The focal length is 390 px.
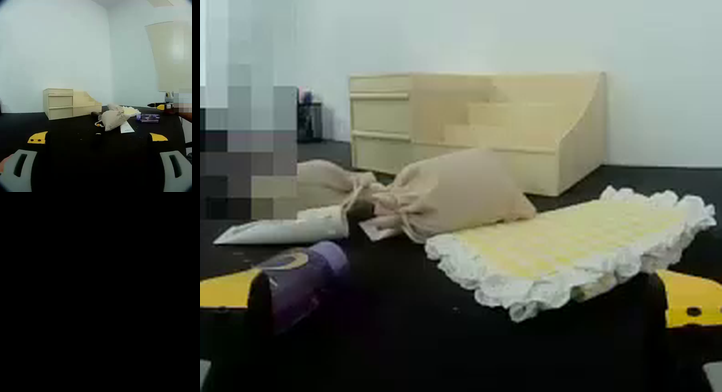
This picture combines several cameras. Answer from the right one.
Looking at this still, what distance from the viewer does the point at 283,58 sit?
1.046 meters

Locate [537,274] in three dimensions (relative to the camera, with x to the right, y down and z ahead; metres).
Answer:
(0.042, 0.044, 0.209)

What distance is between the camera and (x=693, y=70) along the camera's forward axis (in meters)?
0.480

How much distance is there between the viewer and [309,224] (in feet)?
0.971

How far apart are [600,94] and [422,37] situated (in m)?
0.392

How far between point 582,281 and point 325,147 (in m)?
0.753

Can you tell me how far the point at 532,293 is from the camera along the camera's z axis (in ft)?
0.640

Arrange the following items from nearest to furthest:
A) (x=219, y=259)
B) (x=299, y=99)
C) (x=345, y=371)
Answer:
(x=345, y=371)
(x=219, y=259)
(x=299, y=99)

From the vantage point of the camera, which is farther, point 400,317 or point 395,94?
point 395,94

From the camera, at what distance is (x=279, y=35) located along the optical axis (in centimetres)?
104.3

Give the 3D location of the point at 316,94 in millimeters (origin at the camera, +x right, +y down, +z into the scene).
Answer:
(-396, -262, 977)

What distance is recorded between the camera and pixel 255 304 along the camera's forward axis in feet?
0.320

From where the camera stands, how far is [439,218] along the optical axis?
11.57 inches

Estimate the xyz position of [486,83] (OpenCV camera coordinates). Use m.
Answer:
(0.044, -0.193, 0.644)

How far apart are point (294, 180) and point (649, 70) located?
50.9 cm

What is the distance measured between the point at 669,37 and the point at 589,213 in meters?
0.372

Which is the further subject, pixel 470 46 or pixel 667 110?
pixel 470 46

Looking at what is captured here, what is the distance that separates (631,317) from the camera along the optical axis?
0.186 m

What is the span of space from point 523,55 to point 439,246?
1.525ft

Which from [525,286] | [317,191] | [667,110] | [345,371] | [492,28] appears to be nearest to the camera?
[345,371]

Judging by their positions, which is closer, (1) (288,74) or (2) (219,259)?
(2) (219,259)

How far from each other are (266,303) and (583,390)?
12.1 centimetres

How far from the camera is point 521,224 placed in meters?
0.298
